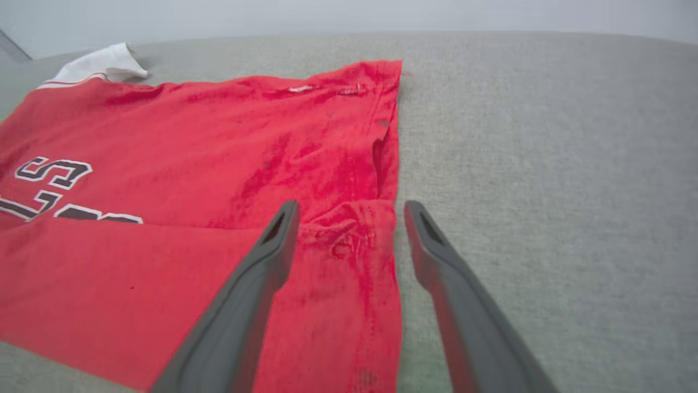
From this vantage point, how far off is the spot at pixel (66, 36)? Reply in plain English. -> Judging by eye, the spot at pixel (66, 36) is 590 millimeters from the camera.
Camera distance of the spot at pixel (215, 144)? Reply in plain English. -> The distance from the camera to the spot at pixel (215, 144) is 193 millimeters.
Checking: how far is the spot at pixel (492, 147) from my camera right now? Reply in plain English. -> The spot at pixel (492, 147) lies at roughly 170 millimeters from the camera.
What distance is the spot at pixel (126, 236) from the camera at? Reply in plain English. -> The spot at pixel (126, 236) appears at a camera distance of 155 millimeters.
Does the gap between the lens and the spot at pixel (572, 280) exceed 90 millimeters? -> yes
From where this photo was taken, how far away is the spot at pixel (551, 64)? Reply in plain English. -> The estimated depth of the spot at pixel (551, 64) from the camera is 221 millimeters.
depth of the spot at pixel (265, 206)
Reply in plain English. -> The photo places the spot at pixel (265, 206) at a depth of 158 millimeters.
